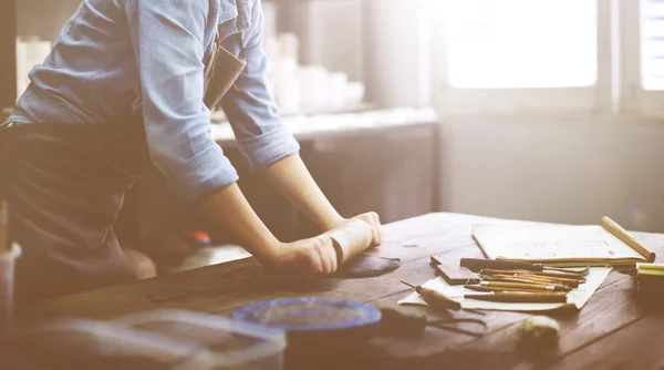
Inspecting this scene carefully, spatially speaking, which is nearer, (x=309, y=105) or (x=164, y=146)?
(x=164, y=146)

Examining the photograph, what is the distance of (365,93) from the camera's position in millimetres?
3852

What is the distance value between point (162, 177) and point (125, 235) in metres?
0.23

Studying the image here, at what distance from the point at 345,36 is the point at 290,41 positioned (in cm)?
44

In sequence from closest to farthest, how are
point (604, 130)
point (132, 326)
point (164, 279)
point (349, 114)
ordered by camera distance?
point (132, 326), point (164, 279), point (604, 130), point (349, 114)

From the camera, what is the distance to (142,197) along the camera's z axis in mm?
2627

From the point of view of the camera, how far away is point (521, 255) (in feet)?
4.42

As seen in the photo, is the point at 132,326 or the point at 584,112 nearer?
the point at 132,326

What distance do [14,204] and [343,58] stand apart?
269 cm

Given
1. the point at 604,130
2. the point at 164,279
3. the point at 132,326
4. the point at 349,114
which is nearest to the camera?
the point at 132,326

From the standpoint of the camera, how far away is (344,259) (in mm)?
1271

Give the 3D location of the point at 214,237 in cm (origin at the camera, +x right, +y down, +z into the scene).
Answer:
(-47, 21, 312)

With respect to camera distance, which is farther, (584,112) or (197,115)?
(584,112)

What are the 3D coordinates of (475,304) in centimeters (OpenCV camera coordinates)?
(19, 16, 105)

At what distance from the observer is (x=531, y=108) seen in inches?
127

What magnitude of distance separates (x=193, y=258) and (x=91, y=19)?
1676 mm

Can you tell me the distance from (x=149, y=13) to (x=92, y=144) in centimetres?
31

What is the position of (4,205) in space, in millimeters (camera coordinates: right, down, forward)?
(-271, 17, 647)

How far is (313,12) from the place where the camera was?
12.6 feet

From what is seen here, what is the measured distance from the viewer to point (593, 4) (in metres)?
3.01

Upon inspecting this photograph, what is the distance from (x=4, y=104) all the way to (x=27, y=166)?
109 centimetres

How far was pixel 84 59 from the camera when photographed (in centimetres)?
139

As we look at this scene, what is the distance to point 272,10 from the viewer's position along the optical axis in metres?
3.73
